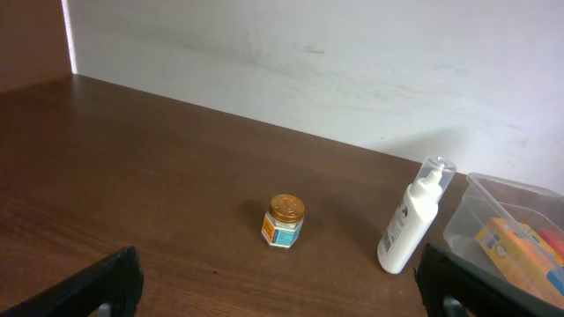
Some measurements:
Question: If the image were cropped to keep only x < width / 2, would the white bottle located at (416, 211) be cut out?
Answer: Yes

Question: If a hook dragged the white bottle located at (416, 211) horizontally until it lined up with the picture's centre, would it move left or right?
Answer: Left

